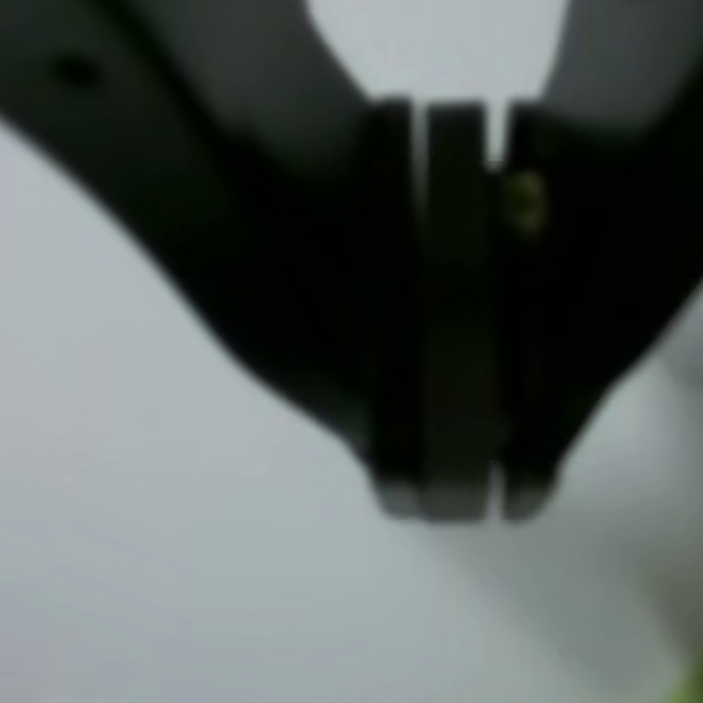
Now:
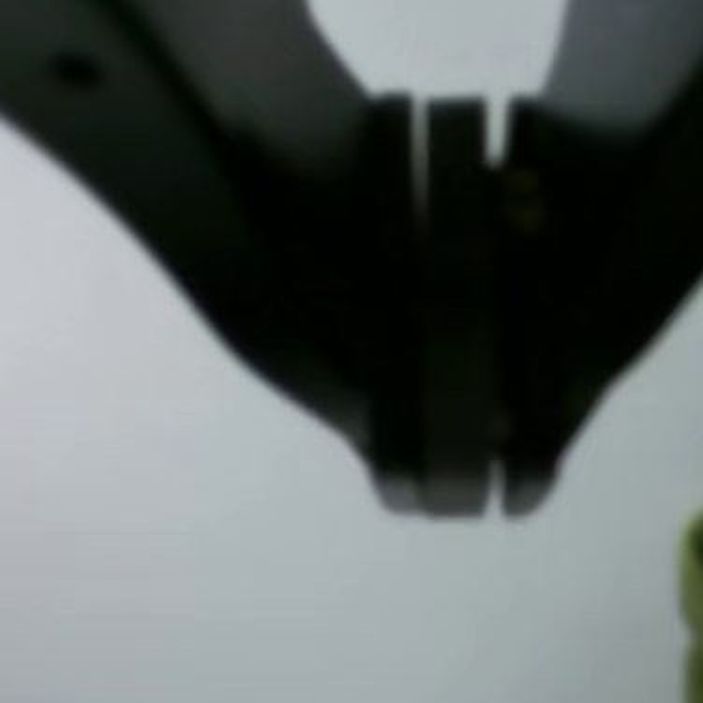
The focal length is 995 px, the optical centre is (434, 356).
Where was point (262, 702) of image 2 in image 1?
out of view
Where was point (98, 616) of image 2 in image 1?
out of view
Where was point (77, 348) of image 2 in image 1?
out of view
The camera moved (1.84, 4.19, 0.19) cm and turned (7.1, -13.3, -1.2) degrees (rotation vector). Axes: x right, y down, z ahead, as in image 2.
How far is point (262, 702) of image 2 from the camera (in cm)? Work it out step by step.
In image 1: out of view, so can't triangulate
Depth by eye ≈ 19.0 cm
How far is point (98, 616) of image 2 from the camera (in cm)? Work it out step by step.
In image 1: out of view, so can't triangulate
Depth by eye ≈ 19.2 cm
